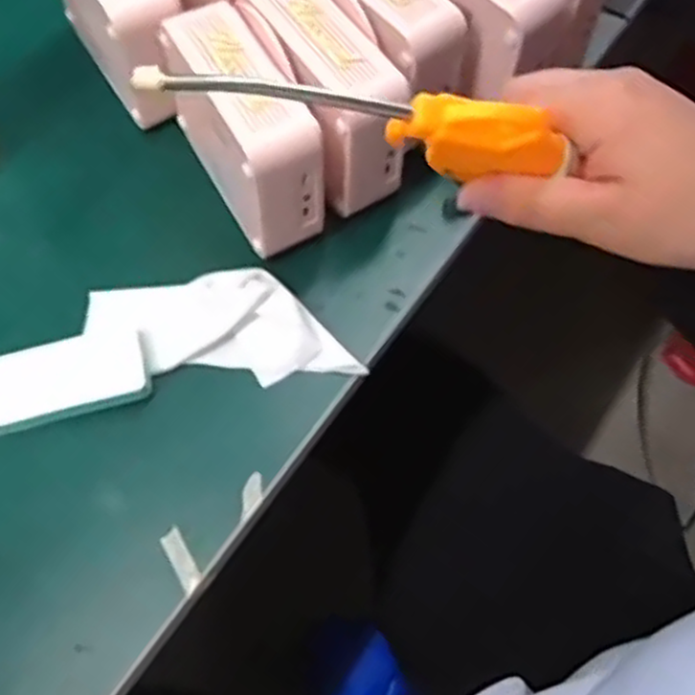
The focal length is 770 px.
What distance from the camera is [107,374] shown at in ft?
1.400

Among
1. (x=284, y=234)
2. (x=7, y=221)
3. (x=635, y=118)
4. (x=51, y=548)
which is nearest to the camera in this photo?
(x=635, y=118)

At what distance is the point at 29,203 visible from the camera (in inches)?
20.03

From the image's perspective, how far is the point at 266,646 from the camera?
69.7cm

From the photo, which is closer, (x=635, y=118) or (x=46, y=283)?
(x=635, y=118)

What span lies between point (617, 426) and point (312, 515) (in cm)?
29.4

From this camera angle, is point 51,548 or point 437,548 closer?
point 51,548

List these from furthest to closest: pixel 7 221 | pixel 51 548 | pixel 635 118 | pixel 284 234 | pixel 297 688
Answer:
pixel 297 688
pixel 7 221
pixel 284 234
pixel 51 548
pixel 635 118

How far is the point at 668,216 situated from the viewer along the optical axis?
30.7 centimetres

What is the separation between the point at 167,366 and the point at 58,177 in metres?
0.175

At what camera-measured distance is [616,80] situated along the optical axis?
0.300 meters

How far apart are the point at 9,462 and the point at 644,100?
0.351m

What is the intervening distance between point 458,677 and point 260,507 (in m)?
0.398

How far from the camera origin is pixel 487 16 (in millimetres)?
441

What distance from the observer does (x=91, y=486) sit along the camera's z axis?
1.347 feet

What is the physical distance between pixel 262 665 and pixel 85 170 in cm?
44.8

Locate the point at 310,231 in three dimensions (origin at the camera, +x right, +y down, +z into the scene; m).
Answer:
(-0.022, -0.070, 0.461)

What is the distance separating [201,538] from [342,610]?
0.352m

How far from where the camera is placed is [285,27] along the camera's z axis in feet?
1.385

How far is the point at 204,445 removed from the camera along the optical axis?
1.403 ft

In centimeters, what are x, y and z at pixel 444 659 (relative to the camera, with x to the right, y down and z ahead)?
(8.8, 28.3, 71.6)

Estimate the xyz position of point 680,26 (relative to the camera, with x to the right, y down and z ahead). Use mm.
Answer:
(388, -375, 893)

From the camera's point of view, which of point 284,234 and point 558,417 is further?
point 558,417
